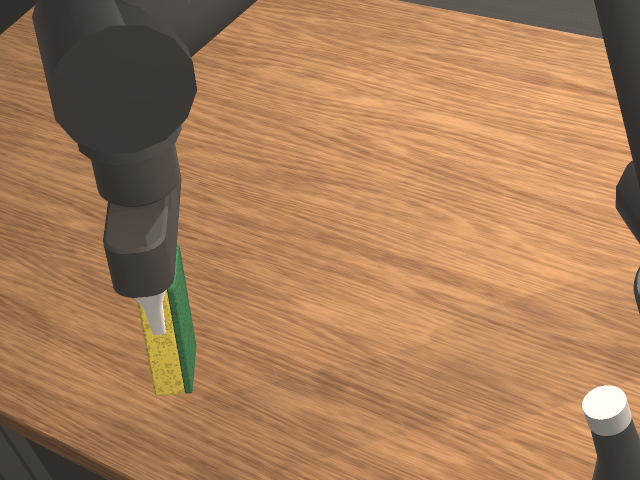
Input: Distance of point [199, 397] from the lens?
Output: Roughly 1.58 meters.
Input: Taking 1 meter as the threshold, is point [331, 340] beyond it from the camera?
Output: Yes.
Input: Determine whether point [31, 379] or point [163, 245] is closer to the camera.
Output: Point [163, 245].
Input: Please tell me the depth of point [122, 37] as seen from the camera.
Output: Roughly 1.09 meters.
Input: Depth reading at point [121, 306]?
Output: Roughly 1.72 meters.
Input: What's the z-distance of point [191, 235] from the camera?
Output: Roughly 1.77 meters.
